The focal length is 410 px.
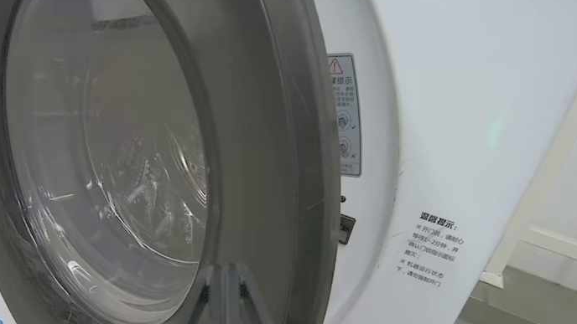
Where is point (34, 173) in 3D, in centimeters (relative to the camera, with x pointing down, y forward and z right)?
(0.8, 41.4, -27.5)

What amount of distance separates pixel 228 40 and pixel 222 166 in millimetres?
59

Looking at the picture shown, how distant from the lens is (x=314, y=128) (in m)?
0.176

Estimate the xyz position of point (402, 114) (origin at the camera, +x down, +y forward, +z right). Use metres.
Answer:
(-0.027, 0.279, 0.067)

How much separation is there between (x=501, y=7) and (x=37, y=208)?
43.7cm

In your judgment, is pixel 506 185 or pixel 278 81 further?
pixel 506 185

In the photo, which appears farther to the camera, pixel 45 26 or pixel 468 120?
pixel 45 26

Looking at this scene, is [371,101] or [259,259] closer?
[259,259]

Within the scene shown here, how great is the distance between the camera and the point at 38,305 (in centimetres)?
39.7

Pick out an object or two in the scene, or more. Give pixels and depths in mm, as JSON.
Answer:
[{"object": "washer", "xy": [513, 77], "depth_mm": 256}]

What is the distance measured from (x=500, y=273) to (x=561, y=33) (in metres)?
1.060

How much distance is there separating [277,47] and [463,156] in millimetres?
149

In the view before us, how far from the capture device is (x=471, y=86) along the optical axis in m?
0.264

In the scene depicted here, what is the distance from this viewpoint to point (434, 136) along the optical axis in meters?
0.274

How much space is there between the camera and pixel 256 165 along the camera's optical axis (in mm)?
196

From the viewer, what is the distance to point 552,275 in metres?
1.281

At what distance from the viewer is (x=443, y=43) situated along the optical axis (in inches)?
10.44

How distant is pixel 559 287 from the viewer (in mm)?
1251
